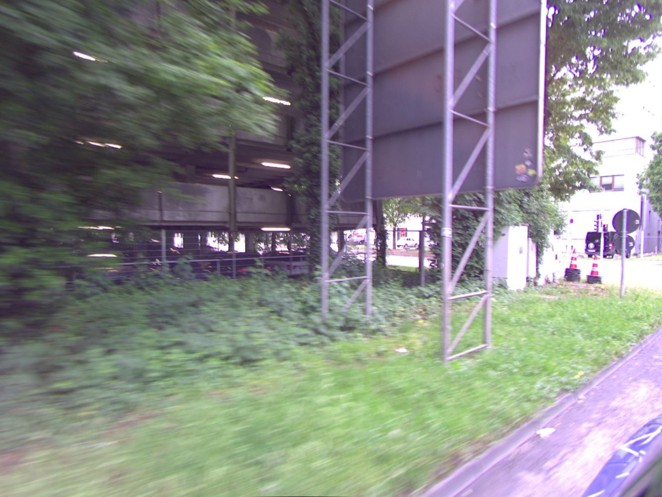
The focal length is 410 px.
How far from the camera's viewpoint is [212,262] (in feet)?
45.8

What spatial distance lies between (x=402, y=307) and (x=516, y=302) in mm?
2473

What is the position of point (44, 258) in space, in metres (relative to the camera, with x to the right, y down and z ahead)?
(-2.69, 0.09, 3.69)

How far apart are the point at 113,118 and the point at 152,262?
9.73 m

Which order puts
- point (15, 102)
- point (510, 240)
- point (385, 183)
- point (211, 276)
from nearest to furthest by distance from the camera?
point (15, 102) < point (385, 183) < point (510, 240) < point (211, 276)

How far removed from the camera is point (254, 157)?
731 inches

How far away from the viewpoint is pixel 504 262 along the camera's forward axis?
1079 cm

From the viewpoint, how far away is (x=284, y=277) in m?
14.7

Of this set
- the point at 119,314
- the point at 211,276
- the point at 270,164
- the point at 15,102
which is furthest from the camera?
the point at 270,164

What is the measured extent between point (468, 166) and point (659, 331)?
449 centimetres

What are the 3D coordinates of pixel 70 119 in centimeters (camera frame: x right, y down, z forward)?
(-256, -123, 387)

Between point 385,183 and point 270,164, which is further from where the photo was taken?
point 270,164

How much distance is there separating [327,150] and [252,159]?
13.3 meters

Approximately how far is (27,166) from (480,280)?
10368 mm

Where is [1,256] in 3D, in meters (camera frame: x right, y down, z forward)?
(-2.87, 0.07, 3.40)

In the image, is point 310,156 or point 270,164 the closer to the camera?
point 310,156

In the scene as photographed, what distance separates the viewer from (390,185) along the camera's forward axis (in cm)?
654

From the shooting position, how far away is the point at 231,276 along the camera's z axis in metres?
14.5

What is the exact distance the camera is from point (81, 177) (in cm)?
423

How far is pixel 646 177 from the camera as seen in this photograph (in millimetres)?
42225

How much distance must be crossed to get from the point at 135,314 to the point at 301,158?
6067 millimetres

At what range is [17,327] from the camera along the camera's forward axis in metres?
6.86

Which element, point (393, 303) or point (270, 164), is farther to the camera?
point (270, 164)
